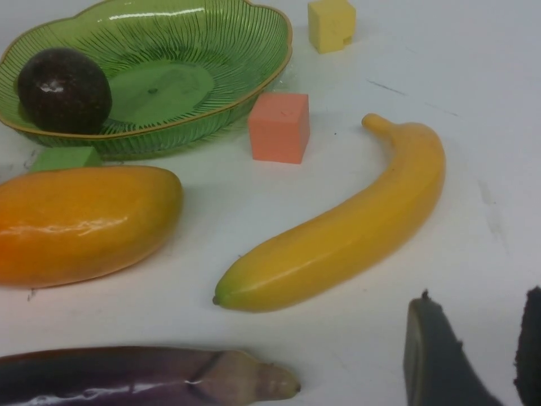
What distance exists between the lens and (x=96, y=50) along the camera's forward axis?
1.565 feet

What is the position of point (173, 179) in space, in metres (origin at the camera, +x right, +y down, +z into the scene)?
(-0.056, -0.014, 0.298)

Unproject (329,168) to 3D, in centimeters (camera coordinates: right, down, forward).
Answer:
(4.0, -2.4, 34.9)

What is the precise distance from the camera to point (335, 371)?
0.775ft

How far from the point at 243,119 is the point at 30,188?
174 mm

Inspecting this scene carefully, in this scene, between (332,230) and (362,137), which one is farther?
(362,137)

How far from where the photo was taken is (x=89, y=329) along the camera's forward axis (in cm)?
26.8

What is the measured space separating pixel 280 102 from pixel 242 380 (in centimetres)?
19.8

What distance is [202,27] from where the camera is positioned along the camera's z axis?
48.6cm

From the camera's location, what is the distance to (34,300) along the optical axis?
286 mm

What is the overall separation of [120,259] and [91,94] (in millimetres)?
150

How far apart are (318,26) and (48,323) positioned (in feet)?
1.081

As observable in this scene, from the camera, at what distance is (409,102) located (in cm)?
40.0

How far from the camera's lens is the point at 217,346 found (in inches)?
9.94

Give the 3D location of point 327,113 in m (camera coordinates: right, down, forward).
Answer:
(0.045, -0.070, 0.401)

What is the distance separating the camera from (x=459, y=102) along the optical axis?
394mm

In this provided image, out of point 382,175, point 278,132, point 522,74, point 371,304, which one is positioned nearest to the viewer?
point 371,304

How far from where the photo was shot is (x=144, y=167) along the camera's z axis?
0.971ft

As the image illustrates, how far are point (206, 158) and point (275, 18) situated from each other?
0.507 ft

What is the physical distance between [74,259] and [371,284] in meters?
0.156

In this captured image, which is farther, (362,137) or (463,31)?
(463,31)

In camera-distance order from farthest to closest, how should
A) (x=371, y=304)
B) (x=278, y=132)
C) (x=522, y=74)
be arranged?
(x=522, y=74) > (x=278, y=132) > (x=371, y=304)

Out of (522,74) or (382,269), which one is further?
(522,74)
